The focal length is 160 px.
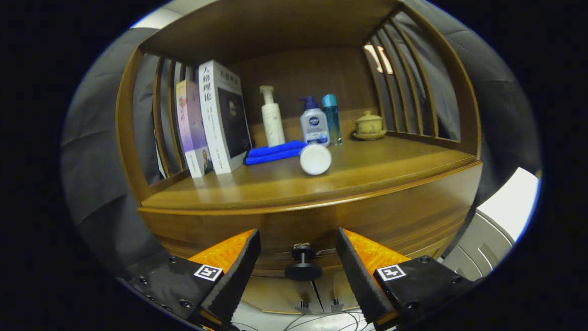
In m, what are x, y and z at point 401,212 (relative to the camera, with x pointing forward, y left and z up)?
(0.133, -0.107, -0.054)

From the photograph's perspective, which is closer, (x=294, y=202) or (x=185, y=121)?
(x=294, y=202)

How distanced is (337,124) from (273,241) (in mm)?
337

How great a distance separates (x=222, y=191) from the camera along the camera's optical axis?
199mm

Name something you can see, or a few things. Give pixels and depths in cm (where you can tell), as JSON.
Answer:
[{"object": "white pump bottle", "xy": [271, 118], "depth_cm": 39.2}, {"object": "small lidded cup", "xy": [369, 124], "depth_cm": 36.3}, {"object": "slim blue bottle", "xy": [332, 116], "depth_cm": 37.8}, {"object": "drawer knob", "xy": [302, 265]}, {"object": "white round container", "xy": [316, 158], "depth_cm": 19.3}, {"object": "folded blue cloth", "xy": [275, 152], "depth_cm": 33.8}]

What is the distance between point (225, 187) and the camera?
216 millimetres

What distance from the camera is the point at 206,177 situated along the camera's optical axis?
297 millimetres

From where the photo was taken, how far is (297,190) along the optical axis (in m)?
0.164

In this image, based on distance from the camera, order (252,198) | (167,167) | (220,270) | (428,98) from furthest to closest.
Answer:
(167,167), (428,98), (252,198), (220,270)

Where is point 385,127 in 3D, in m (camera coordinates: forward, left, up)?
(0.416, -0.265, 0.127)

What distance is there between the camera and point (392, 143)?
29.9cm

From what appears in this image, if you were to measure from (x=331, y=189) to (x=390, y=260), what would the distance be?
9.2 centimetres

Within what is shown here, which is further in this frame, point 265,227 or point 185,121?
point 185,121

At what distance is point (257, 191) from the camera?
0.181 metres

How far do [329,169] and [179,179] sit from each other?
0.315m

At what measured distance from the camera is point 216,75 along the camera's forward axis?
0.268m

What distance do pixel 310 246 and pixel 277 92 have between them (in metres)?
0.475

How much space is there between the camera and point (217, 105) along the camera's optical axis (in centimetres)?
27.9
